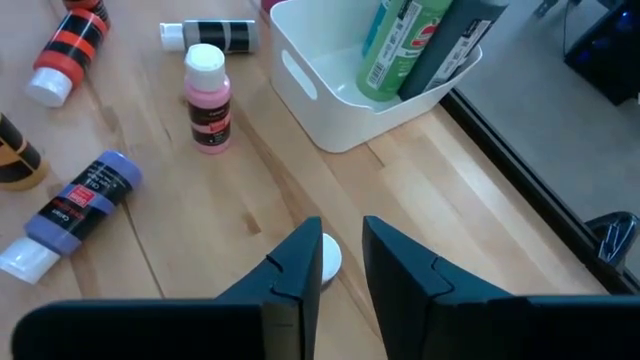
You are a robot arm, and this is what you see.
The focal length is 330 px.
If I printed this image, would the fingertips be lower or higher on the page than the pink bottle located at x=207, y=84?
lower
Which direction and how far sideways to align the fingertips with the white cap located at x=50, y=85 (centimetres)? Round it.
23 centimeters to the left
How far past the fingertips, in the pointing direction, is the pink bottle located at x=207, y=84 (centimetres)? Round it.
14 centimeters
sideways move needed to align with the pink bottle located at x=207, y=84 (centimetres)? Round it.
9 centimeters to the left
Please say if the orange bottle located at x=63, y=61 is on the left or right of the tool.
left
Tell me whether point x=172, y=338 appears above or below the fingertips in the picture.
below
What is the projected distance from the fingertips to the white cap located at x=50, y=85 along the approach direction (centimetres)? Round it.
18 centimeters
